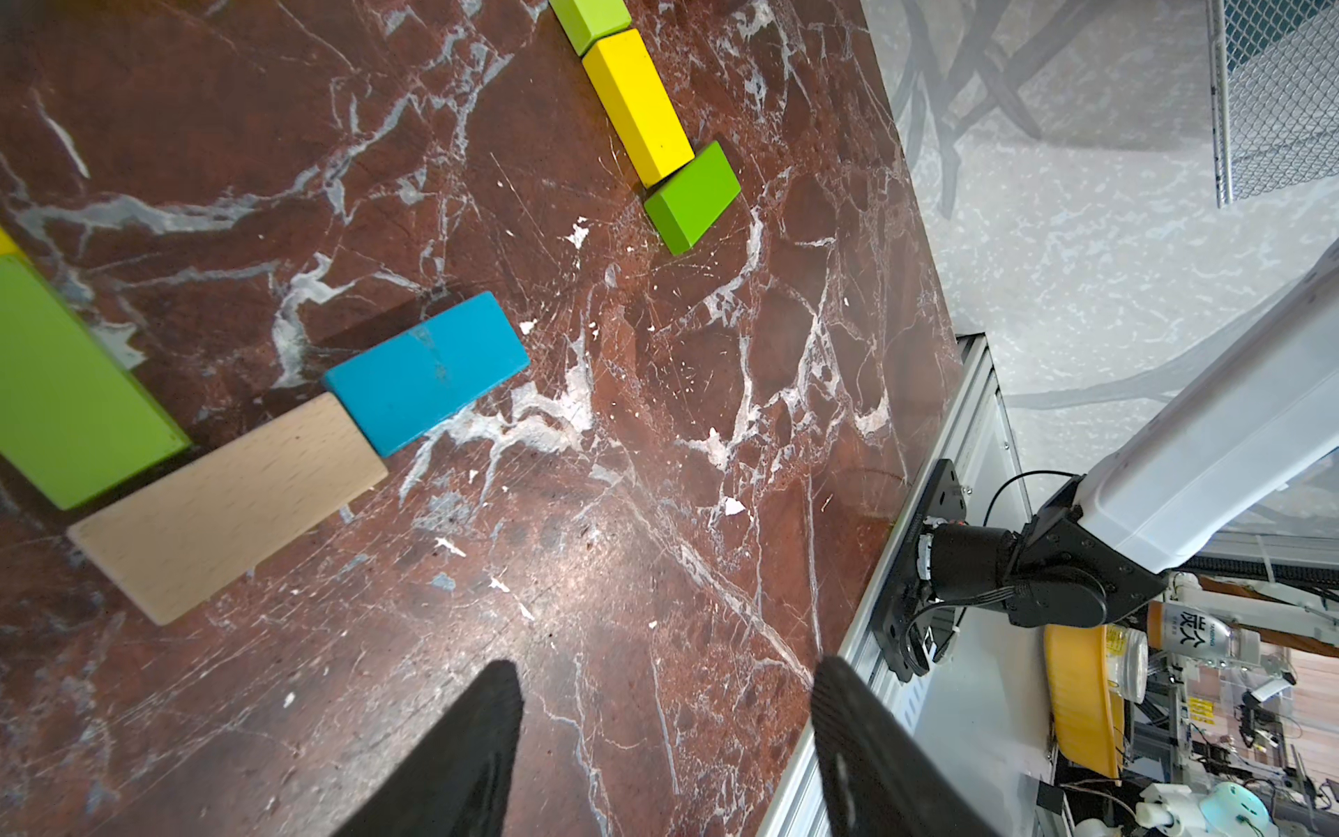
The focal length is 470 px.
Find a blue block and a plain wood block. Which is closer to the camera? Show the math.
Blue block: at (427, 370), depth: about 15.7 cm
Plain wood block: at (225, 508), depth: about 12.3 cm
Depths: 12.3 < 15.7
Answer: plain wood block
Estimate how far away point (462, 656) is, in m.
0.172
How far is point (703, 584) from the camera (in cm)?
25.3
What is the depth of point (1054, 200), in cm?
48.8
